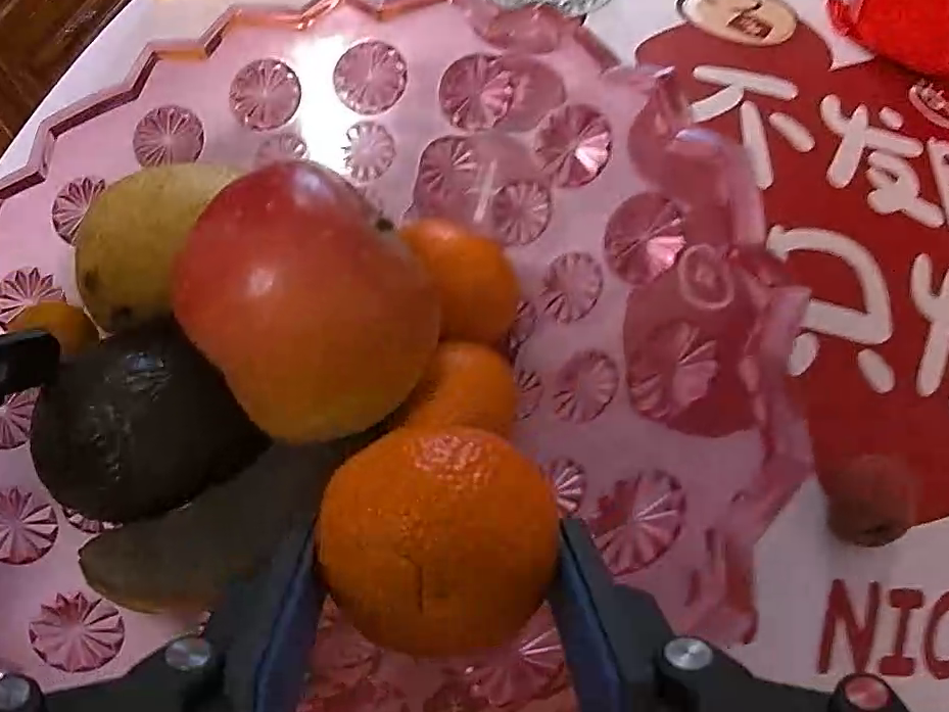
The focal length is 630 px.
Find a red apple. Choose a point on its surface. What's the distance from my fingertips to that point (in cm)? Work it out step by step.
Where the fingertips would meet: pixel (440, 544), depth ~ 12.9 cm
Red apple: pixel (305, 302), depth ~ 12.6 cm
Ahead = object depth - fingertip depth = 12.6 - 12.9 = -0.3 cm
Right of the fingertips ~ -2.8 cm
Down from the fingertips ~ -5.1 cm
Straight-line distance = sqrt(ahead**2 + right**2 + down**2) = sqrt((-0.3)**2 + (-2.8)**2 + (-5.1)**2) = 5.8 cm
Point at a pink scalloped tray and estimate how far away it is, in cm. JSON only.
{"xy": [330, 20], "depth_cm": 21.3}
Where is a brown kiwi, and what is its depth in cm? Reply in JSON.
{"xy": [189, 546], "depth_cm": 15.6}
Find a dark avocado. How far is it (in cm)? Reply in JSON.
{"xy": [123, 430], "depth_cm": 15.4}
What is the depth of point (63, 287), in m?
0.206
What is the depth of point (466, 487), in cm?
10.5
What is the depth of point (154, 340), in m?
0.165
